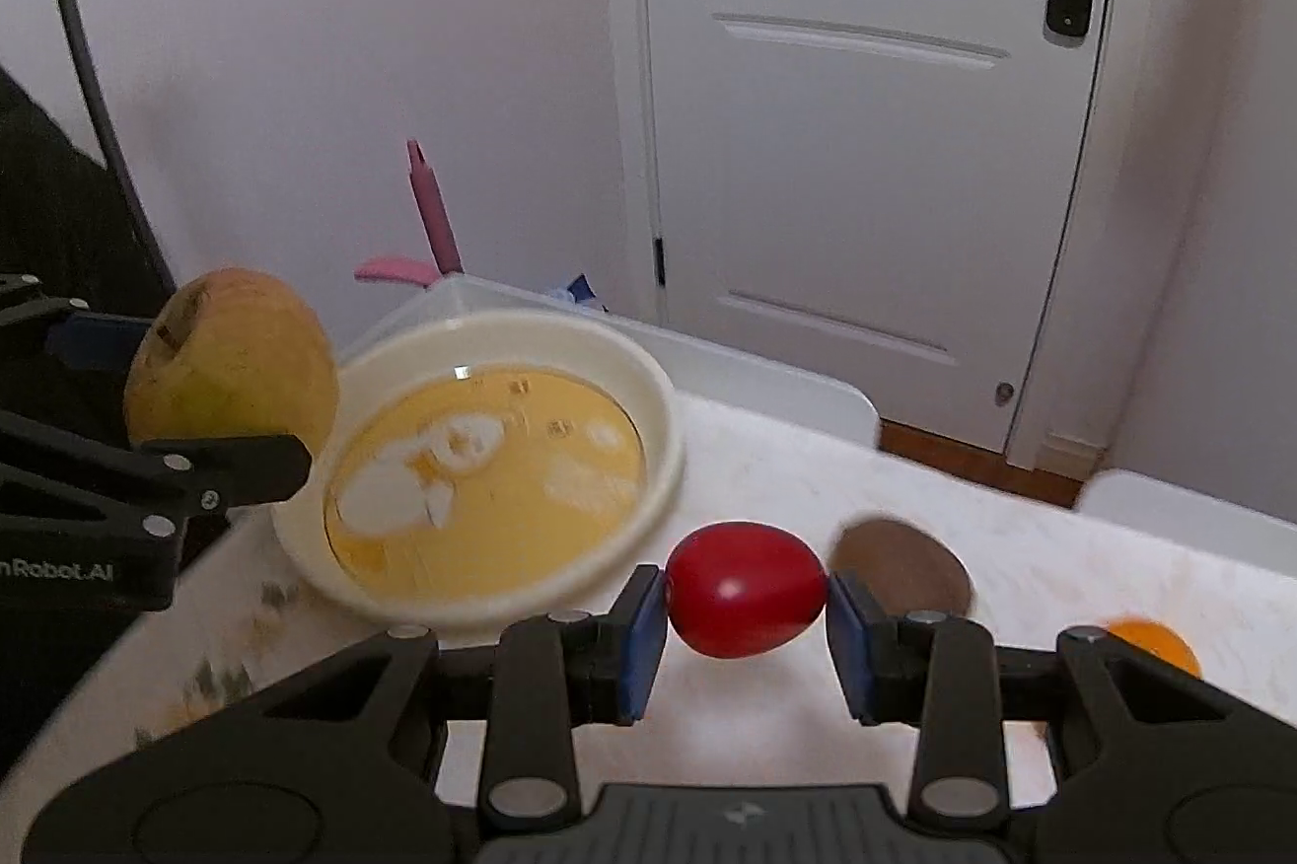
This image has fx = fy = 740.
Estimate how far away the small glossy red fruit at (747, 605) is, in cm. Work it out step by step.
True size ≈ 2.5 cm
Endpoints: (742, 522), (750, 655)
Size in the image = √((750 - 742)² + (655 - 522)²) = 133 px
Distance = focal length · true size / size in the image = 740 · 2.5 / 133 = 13.9 cm
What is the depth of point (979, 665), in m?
0.082
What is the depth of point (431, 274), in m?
0.591
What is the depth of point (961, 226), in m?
1.164
